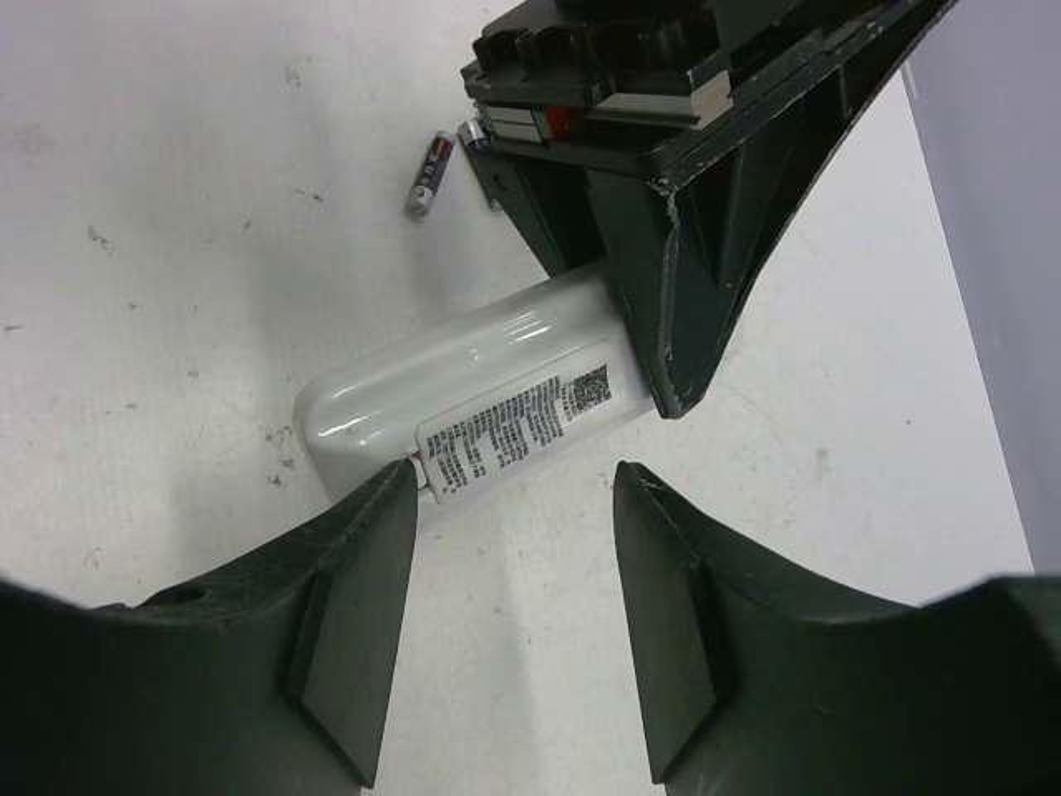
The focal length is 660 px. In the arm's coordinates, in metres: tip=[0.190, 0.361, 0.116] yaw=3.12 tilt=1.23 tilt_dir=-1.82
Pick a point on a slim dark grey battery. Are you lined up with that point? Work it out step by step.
Slim dark grey battery: pixel (425, 189)
Spot straight below the gripper: (491, 483)
Error right in the image ~ 0.017 m (as if seen from straight overhead; perspective puts the point's pixel left of the landing spot)
Error up in the image ~ 0.140 m
Image right, in the arm's axes = (cos(yaw), sin(yaw)) = (cos(3.12), sin(3.12)) = (-1.000, 0.022)
Image up, in the arm's axes = (-sin(yaw), cos(yaw)) = (-0.022, -1.000)
Move = error right * image right + error up * image up = 0.017 * (-1.000, 0.022) + 0.140 * (-0.022, -1.000) = (-0.020, -0.140) m
Target = tip + move = (0.190, 0.361) + (-0.020, -0.140) = (0.170, 0.221) m
Distance to move = sqrt((-0.020)**2 + (-0.140)**2) = 0.141 m
Lined up (within 0.02 m)? 0.141 >= 0.02, so no
